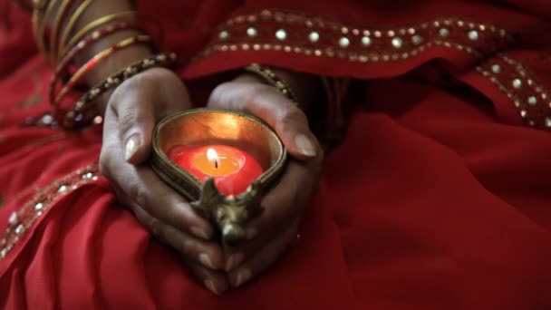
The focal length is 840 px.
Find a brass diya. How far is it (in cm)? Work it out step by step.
Location: (225, 135)
Edges: (178, 113), (259, 213)
Size in pixels = sqrt((259 - 178)**2 + (213 - 113)**2) = 129 px
Physical size ~ 6.8 cm
Distance from the camera = focal length * physical size / size in pixels = 840 * 6.8 / 129 = 44.3 cm
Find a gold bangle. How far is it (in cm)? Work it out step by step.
Location: (98, 61)
Edges: (53, 102), (144, 34)
Size in pixels = sqrt((144 - 53)**2 + (102 - 34)**2) = 114 px
Physical size ~ 7.2 cm
Distance from the camera = focal length * physical size / size in pixels = 840 * 7.2 / 114 = 53.1 cm
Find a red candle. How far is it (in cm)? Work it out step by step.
Location: (218, 166)
Edges: (169, 152), (258, 176)
Size in pixels = sqrt((258 - 169)**2 + (176 - 152)**2) = 92 px
Physical size ~ 4.7 cm
Distance from the camera = focal length * physical size / size in pixels = 840 * 4.7 / 92 = 42.9 cm
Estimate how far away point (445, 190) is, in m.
0.481
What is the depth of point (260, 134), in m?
0.454
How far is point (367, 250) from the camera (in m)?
0.473
